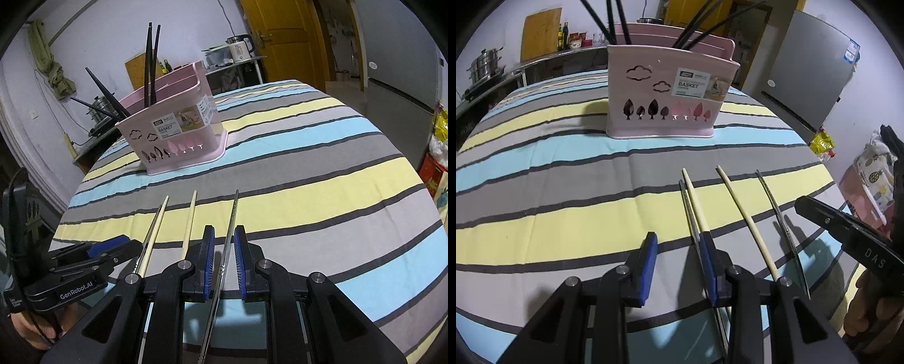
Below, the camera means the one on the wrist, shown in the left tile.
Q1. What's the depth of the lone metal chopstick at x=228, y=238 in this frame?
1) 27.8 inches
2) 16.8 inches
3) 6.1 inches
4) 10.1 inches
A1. 3)

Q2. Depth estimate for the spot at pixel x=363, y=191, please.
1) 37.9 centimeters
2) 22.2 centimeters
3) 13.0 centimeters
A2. 3)

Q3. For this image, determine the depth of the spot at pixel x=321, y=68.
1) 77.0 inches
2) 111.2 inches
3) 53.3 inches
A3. 3)

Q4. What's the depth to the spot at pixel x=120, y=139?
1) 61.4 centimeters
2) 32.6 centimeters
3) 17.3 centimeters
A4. 1)

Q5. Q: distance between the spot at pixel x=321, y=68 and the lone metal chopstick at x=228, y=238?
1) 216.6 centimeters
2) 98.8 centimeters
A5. 1)

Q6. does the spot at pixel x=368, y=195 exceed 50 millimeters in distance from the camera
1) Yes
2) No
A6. 1)

